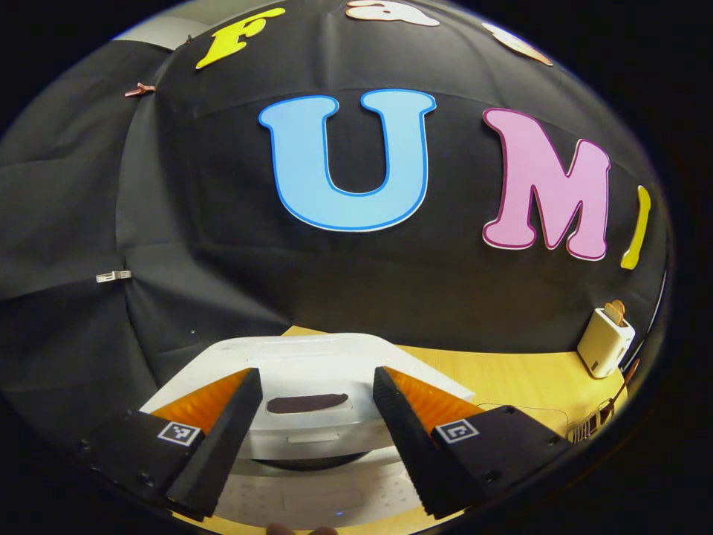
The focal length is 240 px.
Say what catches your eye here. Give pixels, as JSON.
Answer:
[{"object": "white rice cooker", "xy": [316, 371]}]

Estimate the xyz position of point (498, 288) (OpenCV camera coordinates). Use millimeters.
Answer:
(305, 47, 440)

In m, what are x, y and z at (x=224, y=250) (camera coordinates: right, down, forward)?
(-0.324, -0.052, 0.523)

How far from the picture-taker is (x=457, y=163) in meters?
0.35

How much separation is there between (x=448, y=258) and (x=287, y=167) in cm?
36.3

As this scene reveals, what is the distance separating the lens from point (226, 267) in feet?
1.80

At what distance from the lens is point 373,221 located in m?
0.41

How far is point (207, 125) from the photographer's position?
378 millimetres

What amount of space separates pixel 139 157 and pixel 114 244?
28.6 centimetres

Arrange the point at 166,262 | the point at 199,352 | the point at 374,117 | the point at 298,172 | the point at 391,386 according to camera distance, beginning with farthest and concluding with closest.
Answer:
the point at 199,352, the point at 166,262, the point at 298,172, the point at 374,117, the point at 391,386

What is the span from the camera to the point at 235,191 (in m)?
0.45

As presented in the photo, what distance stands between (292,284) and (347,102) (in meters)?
0.46

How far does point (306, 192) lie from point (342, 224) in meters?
0.10

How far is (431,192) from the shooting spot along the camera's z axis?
0.38 m

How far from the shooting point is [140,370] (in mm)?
414

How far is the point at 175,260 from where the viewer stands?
51.4 centimetres

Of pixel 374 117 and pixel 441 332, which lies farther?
pixel 441 332

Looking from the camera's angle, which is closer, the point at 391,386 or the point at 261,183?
the point at 391,386
